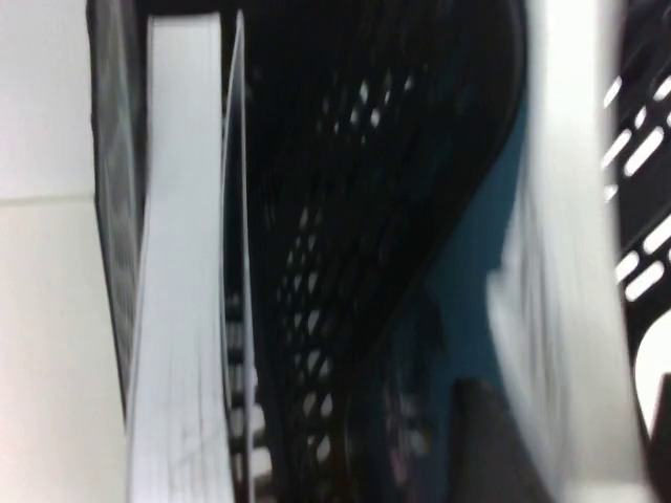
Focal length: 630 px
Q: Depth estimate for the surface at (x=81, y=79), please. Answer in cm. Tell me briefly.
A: From the lens, the surface at (x=81, y=79) is about 41.3 cm away.
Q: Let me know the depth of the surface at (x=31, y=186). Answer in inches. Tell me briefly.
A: The surface at (x=31, y=186) lies at roughly 15.2 in from the camera.
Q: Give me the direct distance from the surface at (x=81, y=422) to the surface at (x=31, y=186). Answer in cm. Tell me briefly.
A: The straight-line distance between the surface at (x=81, y=422) and the surface at (x=31, y=186) is 14.5 cm.
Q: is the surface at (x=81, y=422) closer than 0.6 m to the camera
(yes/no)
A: Yes
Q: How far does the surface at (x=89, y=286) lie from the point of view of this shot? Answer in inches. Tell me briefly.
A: In this image, the depth of the surface at (x=89, y=286) is roughly 15.1 in.
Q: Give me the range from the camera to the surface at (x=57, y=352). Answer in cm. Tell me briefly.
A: In this image, the depth of the surface at (x=57, y=352) is roughly 36.7 cm.
